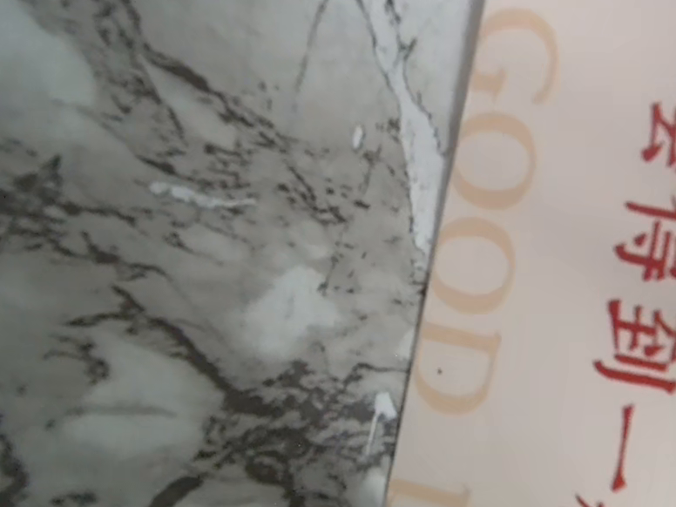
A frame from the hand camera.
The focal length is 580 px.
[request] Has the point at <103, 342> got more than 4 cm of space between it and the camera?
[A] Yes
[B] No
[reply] A
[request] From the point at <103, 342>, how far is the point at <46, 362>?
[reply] 0.7 cm
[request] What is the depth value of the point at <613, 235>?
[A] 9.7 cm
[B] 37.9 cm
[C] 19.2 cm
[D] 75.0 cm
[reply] A
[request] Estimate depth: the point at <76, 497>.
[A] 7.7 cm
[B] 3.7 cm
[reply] A
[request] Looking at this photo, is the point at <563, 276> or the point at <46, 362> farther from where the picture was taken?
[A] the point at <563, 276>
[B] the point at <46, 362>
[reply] A
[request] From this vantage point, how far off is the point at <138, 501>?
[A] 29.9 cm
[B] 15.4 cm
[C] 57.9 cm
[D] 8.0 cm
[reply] D
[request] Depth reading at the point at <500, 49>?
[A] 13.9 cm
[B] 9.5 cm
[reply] B
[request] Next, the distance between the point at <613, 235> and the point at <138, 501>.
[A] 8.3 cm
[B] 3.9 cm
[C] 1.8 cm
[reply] A
